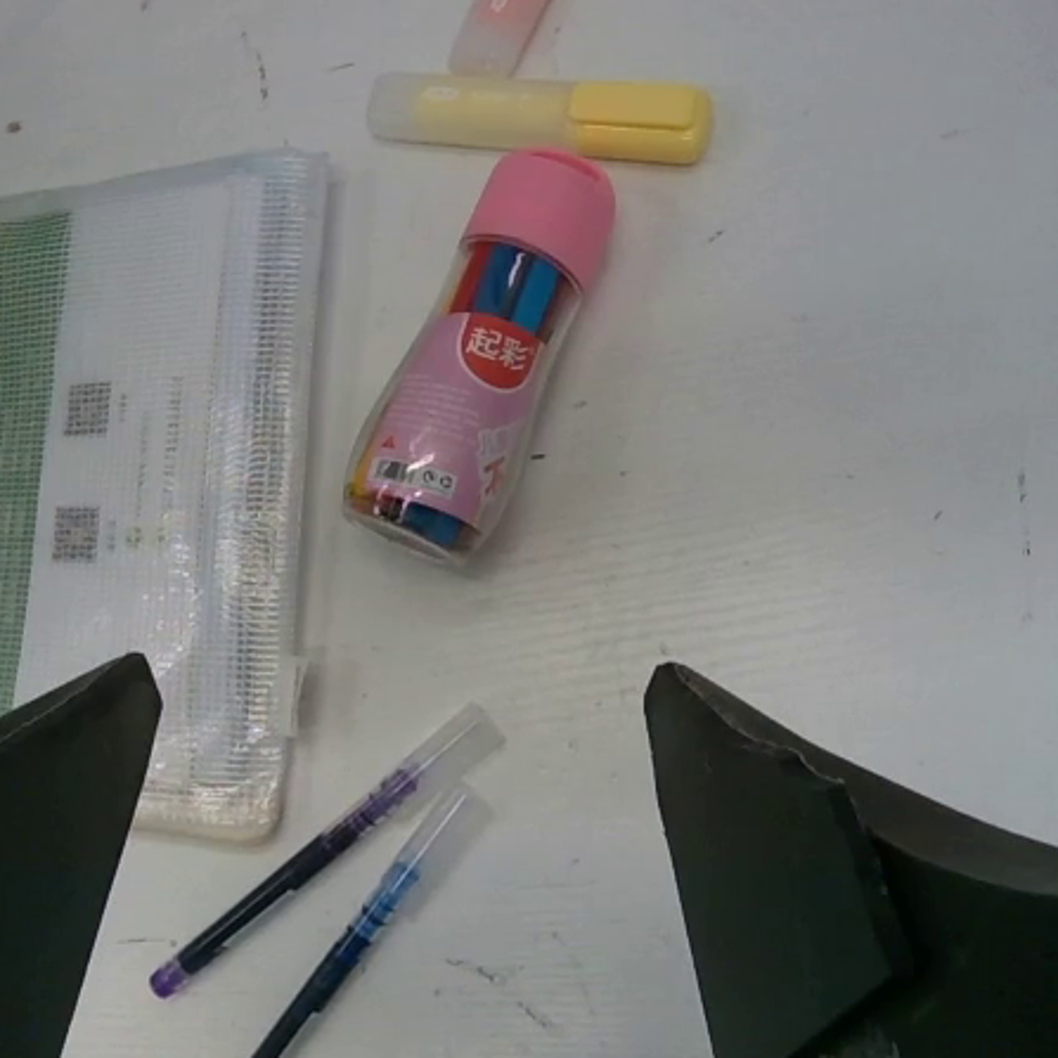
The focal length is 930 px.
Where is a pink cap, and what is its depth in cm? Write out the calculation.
Position in the image: (545, 202)
Edges: (489, 182), (610, 236)
Span in pixels = sqrt((610 - 489)^2 + (236 - 182)^2) = 133 px
Real span ≈ 4.0 cm
Depth = focal length * real span / span in pixels = 930 * 4.0 / 133 = 28.0 cm
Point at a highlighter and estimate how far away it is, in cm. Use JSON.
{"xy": [597, 119], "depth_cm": 29.6}
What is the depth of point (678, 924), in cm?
26.6
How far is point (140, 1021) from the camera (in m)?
0.303
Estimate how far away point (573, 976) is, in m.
0.271
